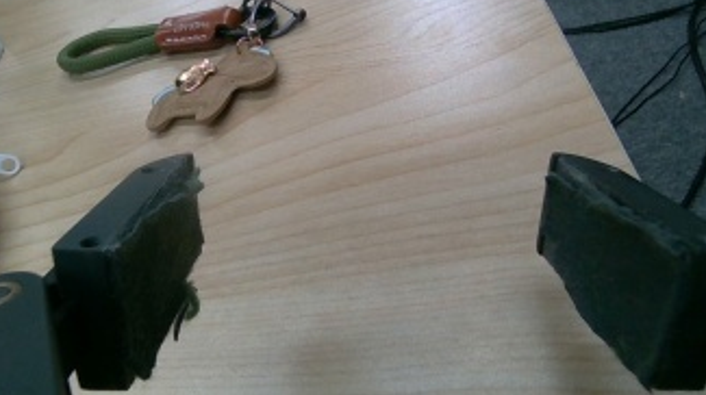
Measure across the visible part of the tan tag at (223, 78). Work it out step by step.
Real size ≈ 5.8 cm
Opposite edges: (148, 129), (266, 50)
Size in the image = √((266 - 148)² + (129 - 50)²) = 142 px
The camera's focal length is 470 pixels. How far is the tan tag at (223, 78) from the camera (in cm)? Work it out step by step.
Distance = focal length × real size / size in the image = 470 × 5.8 / 142 = 19.2 cm
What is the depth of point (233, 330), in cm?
12.8
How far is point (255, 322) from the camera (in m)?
0.127
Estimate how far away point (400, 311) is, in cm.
11.9
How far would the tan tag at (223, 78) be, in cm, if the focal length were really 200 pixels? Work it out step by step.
Distance = focal length × real size / size in the image = 200 × 5.8 / 142 = 8.2 cm
